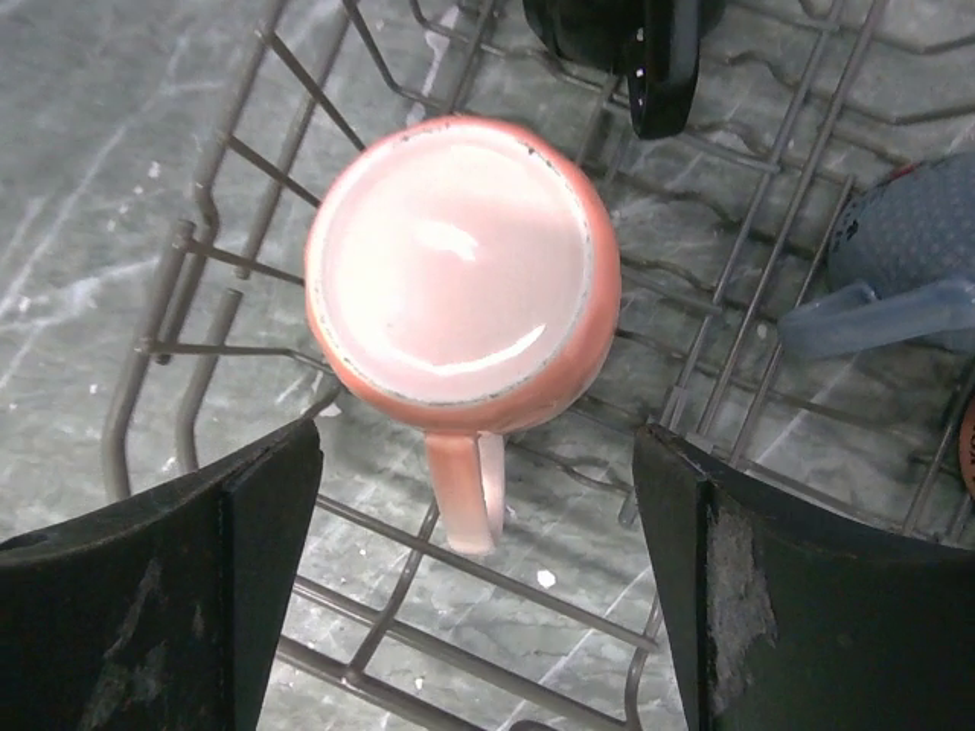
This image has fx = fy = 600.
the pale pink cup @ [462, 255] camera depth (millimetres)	146
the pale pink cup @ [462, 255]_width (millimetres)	76
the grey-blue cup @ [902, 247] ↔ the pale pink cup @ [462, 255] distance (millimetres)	139
